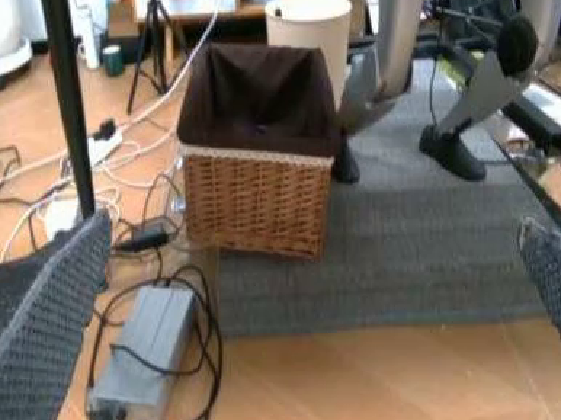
The range from the camera to the wicker basket seen at <260, 159> is 94 cm.
The range from the camera to the grey rug seen at <428, 233> is 109 cm.
The range from the camera to the surface at <278, 259> is 104 cm.
The range from the camera to the surface at <122, 54> is 232 cm.
The range from the camera to the surface at <21, 114> is 199 cm.
The range from the camera to the surface at <204, 403> is 93 cm.
